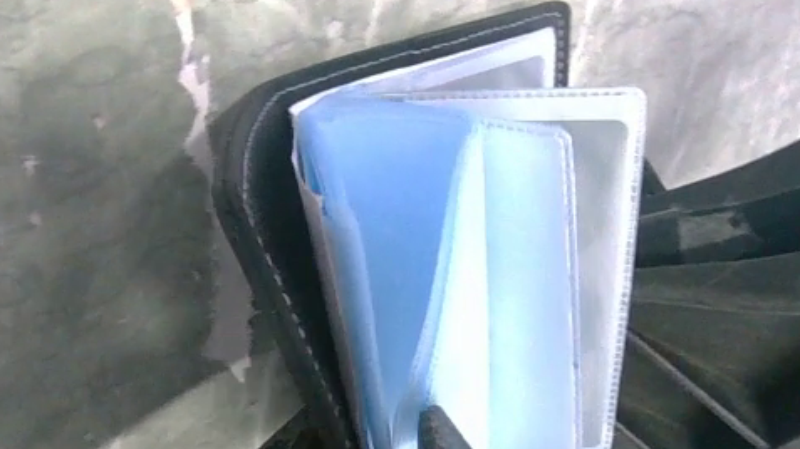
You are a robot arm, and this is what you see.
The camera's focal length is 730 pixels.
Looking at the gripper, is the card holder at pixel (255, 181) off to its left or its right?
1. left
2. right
1
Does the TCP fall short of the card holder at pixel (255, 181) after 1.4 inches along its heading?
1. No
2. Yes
1
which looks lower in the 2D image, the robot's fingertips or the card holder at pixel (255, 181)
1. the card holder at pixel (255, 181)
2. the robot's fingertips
2
